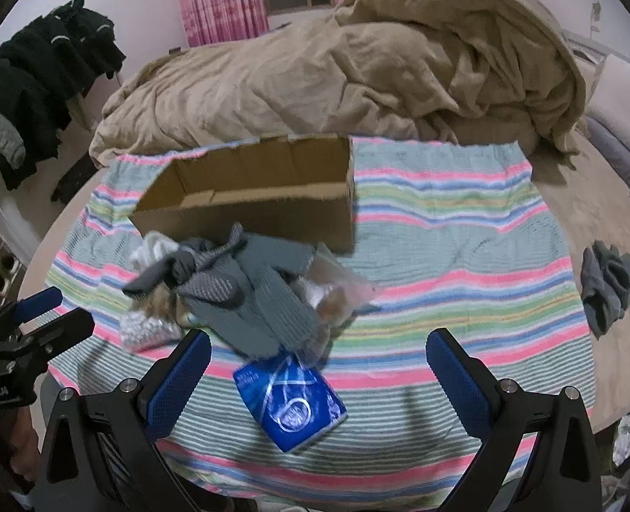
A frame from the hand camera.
> How far is the point at (481, 113) from where the picture was taken?
334 millimeters.
> Which is at less depth: the point at (259, 280) or the blue packet at (292, 405)?
The blue packet at (292, 405).
> What is the distance between the point at (481, 113) and the blue packet at (292, 405), measured point to point?
492 millimeters.
> Depth of the point at (289, 347) from the viewer?
159 millimeters.
